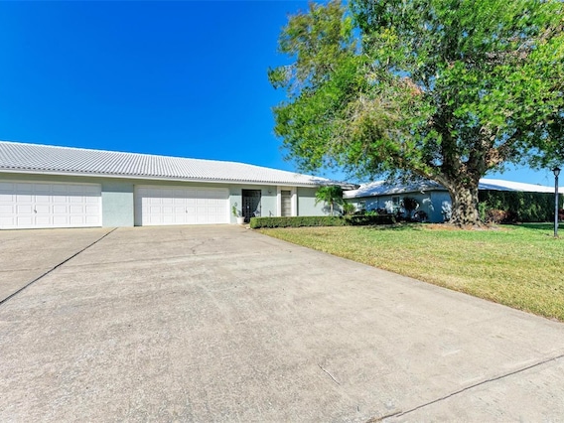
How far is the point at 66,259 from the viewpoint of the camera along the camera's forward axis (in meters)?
5.74

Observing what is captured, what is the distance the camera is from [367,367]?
6.79 feet

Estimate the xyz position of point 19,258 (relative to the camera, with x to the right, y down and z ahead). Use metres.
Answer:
(-5.85, 1.05, 5.87)

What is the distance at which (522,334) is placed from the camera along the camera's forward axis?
103 inches

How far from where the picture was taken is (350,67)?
9920mm

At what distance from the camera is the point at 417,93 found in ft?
32.8

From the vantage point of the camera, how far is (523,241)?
8.80 meters

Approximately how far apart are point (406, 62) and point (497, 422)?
440 inches

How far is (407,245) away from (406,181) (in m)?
10.5

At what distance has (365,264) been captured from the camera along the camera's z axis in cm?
554

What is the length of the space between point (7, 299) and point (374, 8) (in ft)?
46.5

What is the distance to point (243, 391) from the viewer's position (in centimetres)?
179

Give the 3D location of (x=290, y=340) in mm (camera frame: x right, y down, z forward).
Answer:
(83, 1231, 2500)

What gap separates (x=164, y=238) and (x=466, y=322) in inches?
346

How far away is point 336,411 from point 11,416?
194cm

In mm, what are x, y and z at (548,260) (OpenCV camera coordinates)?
(6071, 1115, 5883)

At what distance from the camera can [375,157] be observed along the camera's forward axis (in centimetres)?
1044

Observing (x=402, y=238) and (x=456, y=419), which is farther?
(x=402, y=238)

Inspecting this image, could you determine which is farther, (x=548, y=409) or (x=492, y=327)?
(x=492, y=327)

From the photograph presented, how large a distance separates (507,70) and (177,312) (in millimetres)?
11501

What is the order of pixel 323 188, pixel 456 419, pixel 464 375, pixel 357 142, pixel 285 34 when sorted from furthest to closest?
pixel 323 188 → pixel 285 34 → pixel 357 142 → pixel 464 375 → pixel 456 419

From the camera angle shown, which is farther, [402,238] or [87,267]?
[402,238]

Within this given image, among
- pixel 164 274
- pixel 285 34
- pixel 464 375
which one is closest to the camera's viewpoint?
pixel 464 375
